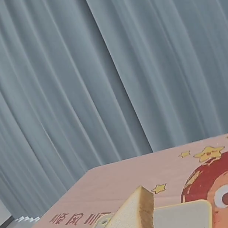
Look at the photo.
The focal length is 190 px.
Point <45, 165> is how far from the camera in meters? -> Approx. 1.829 meters.
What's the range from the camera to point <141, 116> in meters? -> Approx. 1.135 meters.
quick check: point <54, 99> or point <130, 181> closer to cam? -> Point <130, 181>.
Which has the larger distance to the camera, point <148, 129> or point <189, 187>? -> Point <148, 129>.
